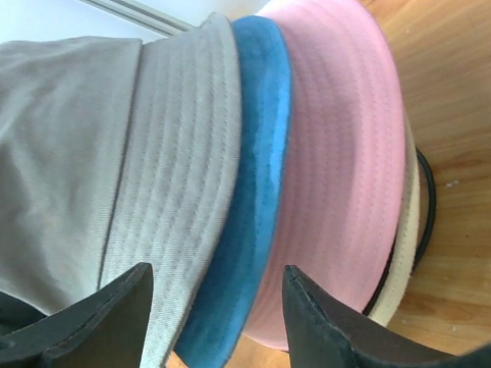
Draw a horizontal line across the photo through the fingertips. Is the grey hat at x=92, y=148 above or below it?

above

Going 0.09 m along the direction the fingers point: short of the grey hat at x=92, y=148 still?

no

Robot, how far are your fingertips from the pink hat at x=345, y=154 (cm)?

about 8.9 cm

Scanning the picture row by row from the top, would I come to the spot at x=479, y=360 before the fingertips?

no

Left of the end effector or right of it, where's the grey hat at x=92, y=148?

left

